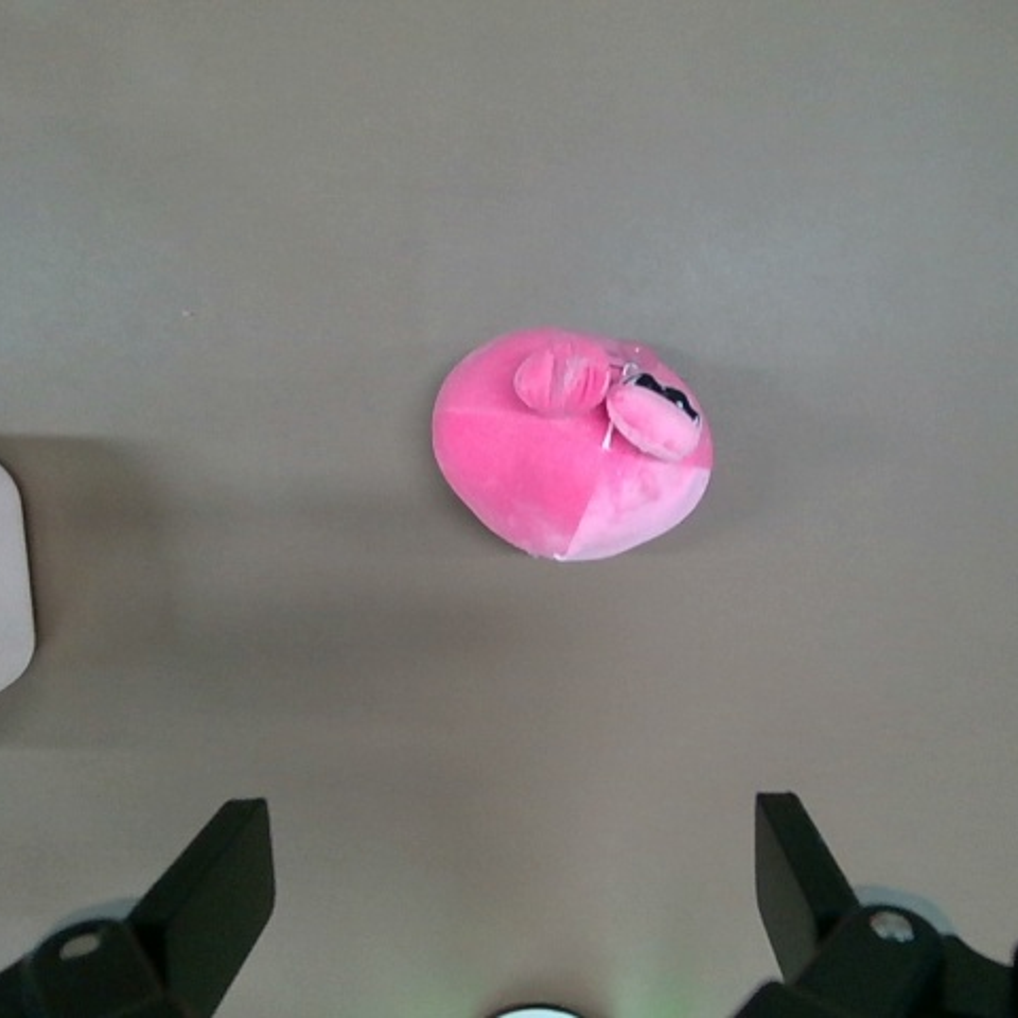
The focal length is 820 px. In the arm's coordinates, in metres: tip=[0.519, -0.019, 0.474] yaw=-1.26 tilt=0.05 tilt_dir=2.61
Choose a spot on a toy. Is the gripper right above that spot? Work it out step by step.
Toy: pixel (571, 440)
Going straight down, the gripper lands at: (569, 524)
Offset right in the picture ~ 0.002 m
Offset up in the picture ~ 0.053 m
Picture right, in the arm's axes = (cos(yaw), sin(yaw)) = (cos(-1.26), sin(-1.26)) = (0.306, -0.952)
Picture up, in the arm's axes = (-sin(yaw), cos(yaw)) = (0.952, 0.306)
Move = offset right * picture right + offset up * picture up = 0.002 * (0.306, -0.952) + 0.053 * (0.952, 0.306) = (0.051, 0.014) m
Target = tip + move = (0.519, -0.019) + (0.051, 0.014) = (0.570, -0.005) m
Length of the move = sqrt(0.051**2 + 0.014**2) = 0.053 m
Lined up (within 0.02 m)? 0.053 >= 0.02, so no
